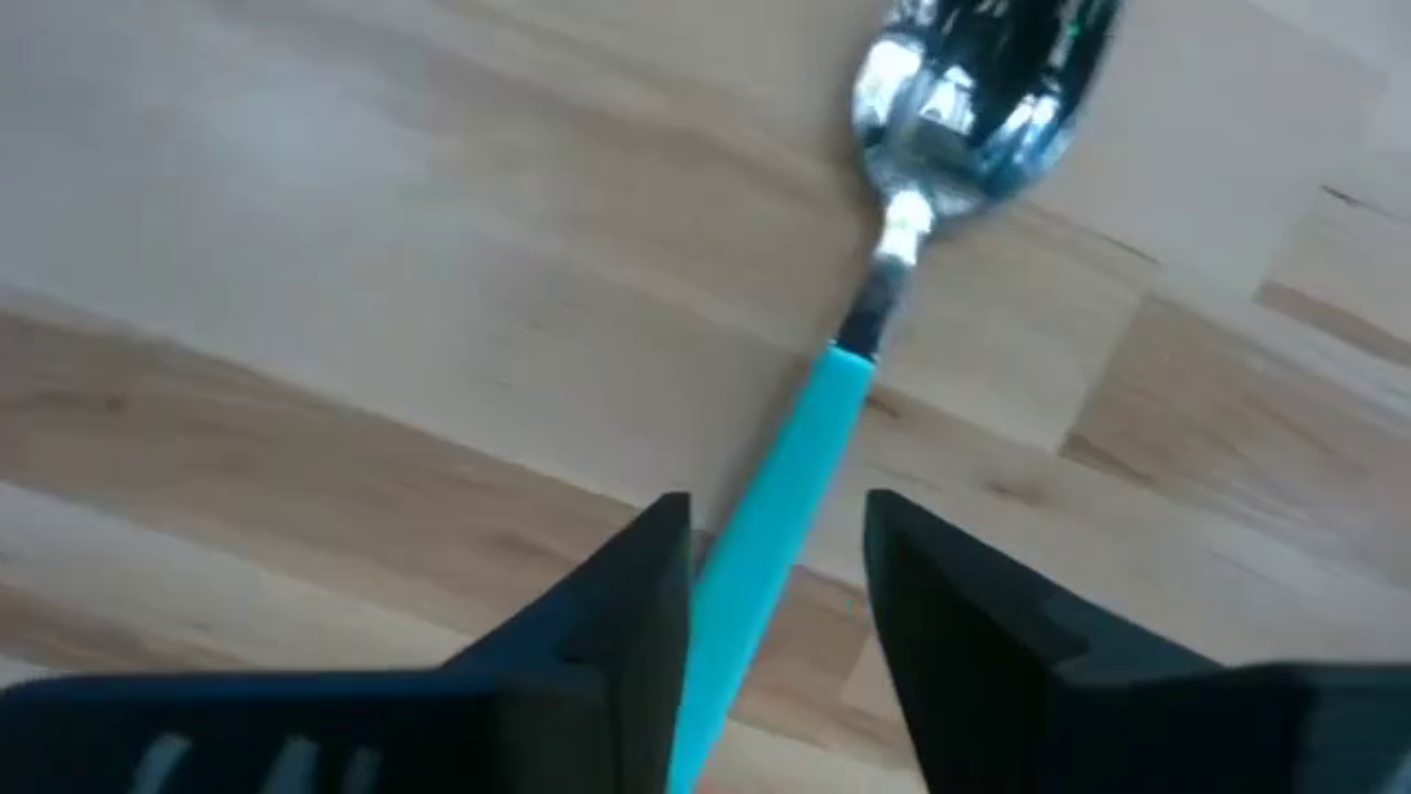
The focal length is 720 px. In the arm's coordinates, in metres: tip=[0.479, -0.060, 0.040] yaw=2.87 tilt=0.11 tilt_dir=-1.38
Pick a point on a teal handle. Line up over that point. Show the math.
Teal handle: at (759, 561)
Where the gripper would land: (780, 449)
Offset right in the picture ≈ -0.004 m
Offset up in the picture ≈ -0.024 m
Picture right, in the arm's axes = (cos(yaw), sin(yaw)) = (cos(2.87), sin(2.87)) = (-0.963, 0.268)
Picture up, in the arm's axes = (-sin(yaw), cos(yaw)) = (-0.268, -0.963)
Move = offset right · picture right + offset up · picture up = -0.004 · (-0.963, 0.268) + (-0.024) · (-0.268, -0.963) = (0.010, 0.022) m
Target = tip + move = (0.479, -0.060) + (0.010, 0.022) = (0.489, -0.038) m
Distance to move = √(0.010² + 0.022²) = 0.024 m
Already lined up (within 0.02 m)? 0.024 ≥ 0.02, so no
